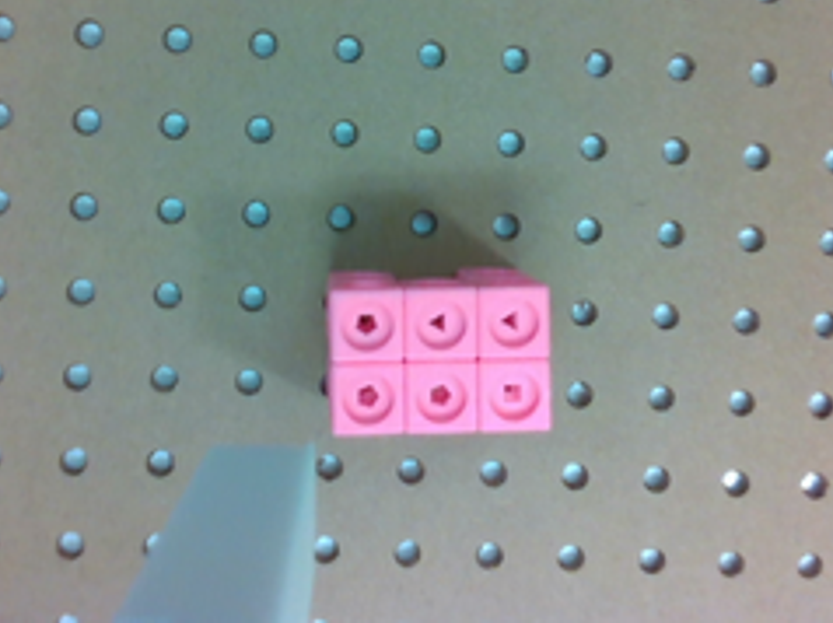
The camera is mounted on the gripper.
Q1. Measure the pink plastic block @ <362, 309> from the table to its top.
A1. About 4.1 cm.

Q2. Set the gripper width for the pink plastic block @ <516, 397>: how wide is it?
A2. About 1.9 cm.

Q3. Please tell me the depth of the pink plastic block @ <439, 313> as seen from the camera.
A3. About 28.7 cm.

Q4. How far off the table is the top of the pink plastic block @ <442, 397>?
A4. About 4.2 cm.

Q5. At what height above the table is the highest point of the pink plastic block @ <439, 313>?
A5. About 4.0 cm.

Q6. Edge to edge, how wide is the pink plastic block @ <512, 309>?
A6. About 1.8 cm.

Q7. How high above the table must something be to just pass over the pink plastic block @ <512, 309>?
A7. About 4.1 cm.

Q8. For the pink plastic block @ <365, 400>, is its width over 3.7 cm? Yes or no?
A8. No.

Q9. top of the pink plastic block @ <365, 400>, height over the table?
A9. About 4.2 cm.

